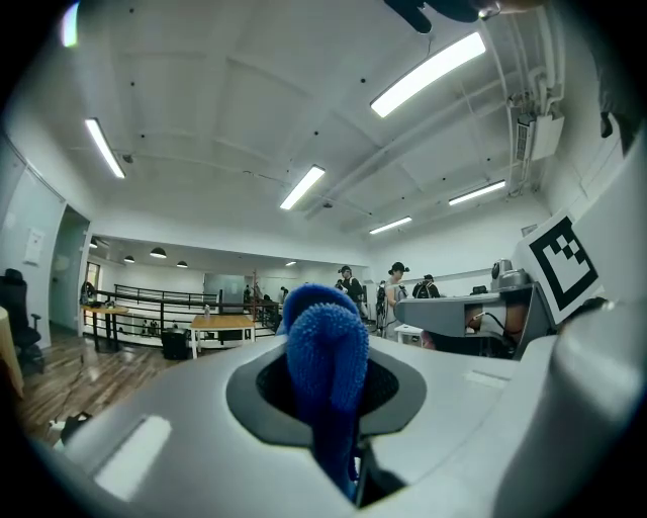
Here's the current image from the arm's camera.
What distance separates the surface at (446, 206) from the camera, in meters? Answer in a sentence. From the viewpoint of this photo, the surface at (446, 206) is 3.355 meters away.
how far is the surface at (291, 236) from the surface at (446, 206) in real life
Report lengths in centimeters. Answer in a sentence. The distance of the surface at (446, 206) from the surface at (291, 236) is about 436.1 centimeters.
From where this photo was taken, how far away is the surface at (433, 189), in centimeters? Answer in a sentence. The depth of the surface at (433, 189) is 295.3 centimeters.
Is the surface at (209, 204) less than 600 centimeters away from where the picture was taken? Yep
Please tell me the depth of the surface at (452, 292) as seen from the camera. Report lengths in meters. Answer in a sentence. Looking through the camera, the surface at (452, 292) is about 3.409 meters away.
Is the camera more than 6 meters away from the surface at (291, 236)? Nope
